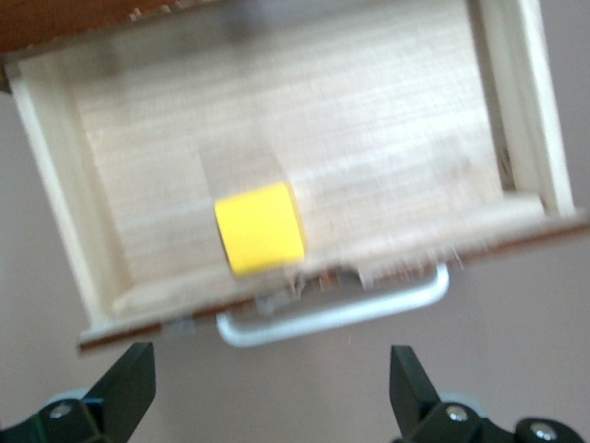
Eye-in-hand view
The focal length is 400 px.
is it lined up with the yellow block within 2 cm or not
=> No
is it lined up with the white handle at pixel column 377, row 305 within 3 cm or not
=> No
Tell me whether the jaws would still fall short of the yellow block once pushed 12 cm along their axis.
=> No
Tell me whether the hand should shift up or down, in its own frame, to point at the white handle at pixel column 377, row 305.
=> It's down in the gripper's frame.
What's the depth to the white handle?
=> Close to 28.5 cm.
